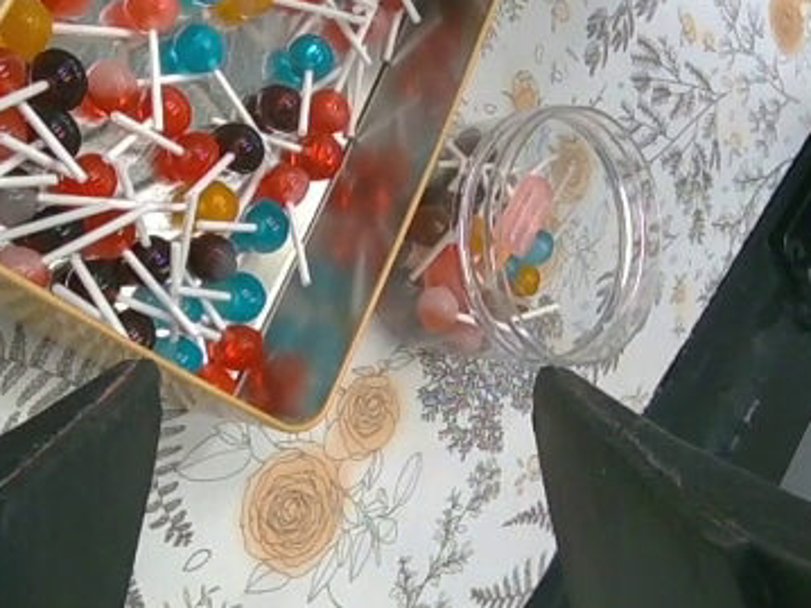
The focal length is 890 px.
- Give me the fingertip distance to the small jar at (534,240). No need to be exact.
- The fingertips are 18cm from the small jar at (534,240).
